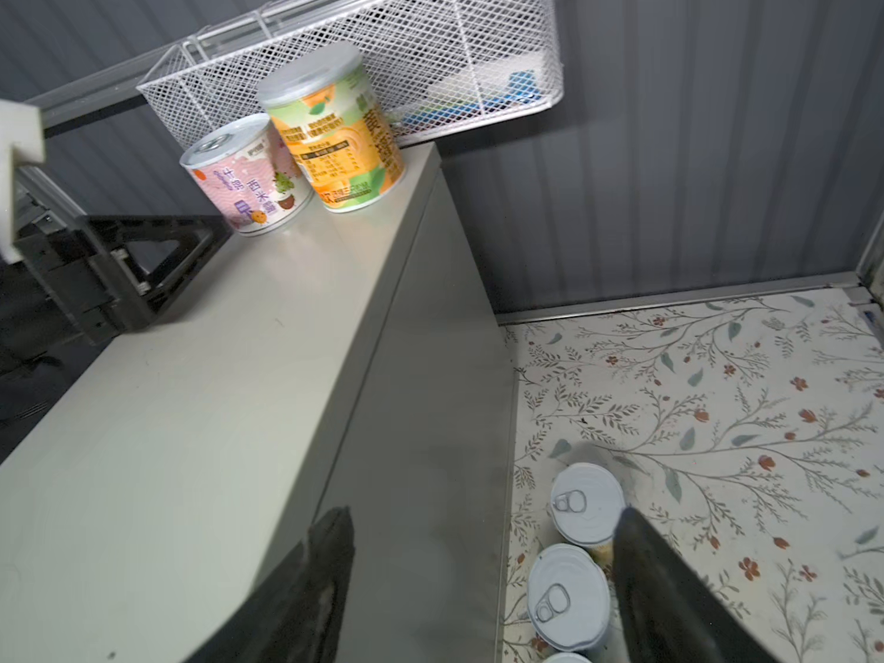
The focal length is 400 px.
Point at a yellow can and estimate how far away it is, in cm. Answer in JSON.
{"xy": [317, 94], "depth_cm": 25.3}
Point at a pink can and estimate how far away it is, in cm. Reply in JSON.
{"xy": [239, 162], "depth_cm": 29.3}
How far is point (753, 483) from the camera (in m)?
0.42
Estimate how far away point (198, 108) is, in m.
0.37
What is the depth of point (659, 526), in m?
0.42
